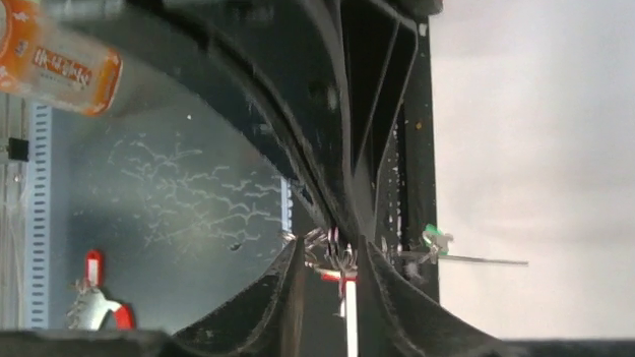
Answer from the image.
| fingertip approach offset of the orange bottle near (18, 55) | 11.6 inches. |
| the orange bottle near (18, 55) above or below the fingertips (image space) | Above. |
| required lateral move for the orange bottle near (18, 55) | Left. |
